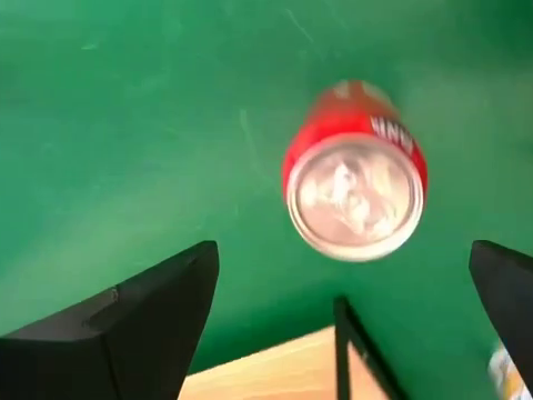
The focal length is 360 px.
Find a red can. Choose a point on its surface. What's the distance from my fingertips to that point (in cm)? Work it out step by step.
Where the fingertips would meet: pixel (354, 261), depth ~ 10.9 cm
Red can: pixel (354, 172), depth ~ 14.5 cm
Ahead = object depth - fingertip depth = 14.5 - 10.9 = 3.6 cm
Right of the fingertips ~ 0.3 cm
Down from the fingertips ~ -2.9 cm
Total distance = sqrt(ahead**2 + right**2 + down**2) = sqrt(3.6**2 + 0.3**2 + (-2.9)**2) = 4.6 cm
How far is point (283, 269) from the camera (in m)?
0.317
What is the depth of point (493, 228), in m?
0.276
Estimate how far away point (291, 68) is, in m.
0.236
